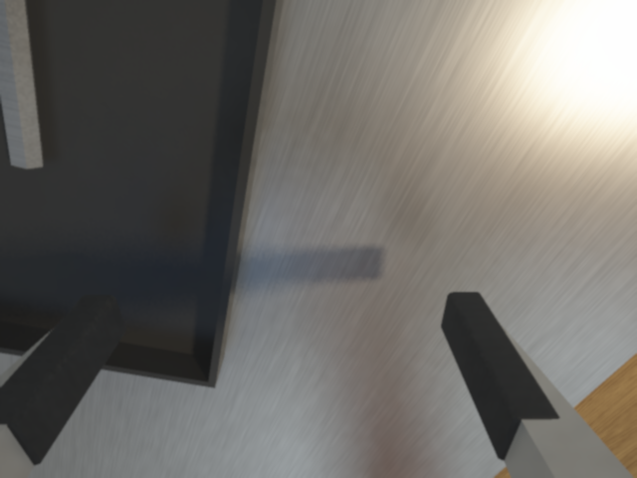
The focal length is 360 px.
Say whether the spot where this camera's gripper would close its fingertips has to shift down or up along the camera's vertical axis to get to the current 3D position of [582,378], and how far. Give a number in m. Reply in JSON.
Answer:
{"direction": "down", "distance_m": 0.041}

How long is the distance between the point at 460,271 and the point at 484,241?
1.4cm

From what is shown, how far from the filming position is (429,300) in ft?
0.461

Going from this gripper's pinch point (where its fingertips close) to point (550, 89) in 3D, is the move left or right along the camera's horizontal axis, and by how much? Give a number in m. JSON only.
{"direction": "right", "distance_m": 0.077}

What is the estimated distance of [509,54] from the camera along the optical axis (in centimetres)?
9.9

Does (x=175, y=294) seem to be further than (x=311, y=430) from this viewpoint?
No

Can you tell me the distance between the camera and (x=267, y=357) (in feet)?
0.512

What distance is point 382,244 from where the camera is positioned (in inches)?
5.06

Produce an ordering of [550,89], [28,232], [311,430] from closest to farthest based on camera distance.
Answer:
[550,89]
[28,232]
[311,430]

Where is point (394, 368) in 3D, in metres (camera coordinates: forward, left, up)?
(0.159, -0.034, -0.057)

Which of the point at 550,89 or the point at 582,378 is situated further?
the point at 582,378

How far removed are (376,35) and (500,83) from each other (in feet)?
0.124

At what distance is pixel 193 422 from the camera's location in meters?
0.179

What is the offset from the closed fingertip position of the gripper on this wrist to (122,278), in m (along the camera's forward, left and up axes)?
(0.026, 0.061, 0.007)

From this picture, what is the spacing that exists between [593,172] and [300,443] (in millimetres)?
175

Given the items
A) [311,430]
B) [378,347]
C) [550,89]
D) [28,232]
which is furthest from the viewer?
[311,430]

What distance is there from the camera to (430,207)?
0.398 feet

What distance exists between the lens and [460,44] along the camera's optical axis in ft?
0.321

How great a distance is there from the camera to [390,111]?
10.6 centimetres

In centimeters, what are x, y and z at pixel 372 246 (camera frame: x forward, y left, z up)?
(12.9, -1.9, -0.3)

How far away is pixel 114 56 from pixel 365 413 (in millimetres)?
173

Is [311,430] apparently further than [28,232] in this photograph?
Yes

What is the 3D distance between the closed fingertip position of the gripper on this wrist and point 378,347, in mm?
63

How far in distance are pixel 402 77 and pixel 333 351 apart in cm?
10.9

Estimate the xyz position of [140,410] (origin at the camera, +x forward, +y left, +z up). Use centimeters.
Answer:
(17.4, 8.6, -8.3)

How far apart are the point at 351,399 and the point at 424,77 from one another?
140mm

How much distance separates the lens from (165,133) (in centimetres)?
10.7
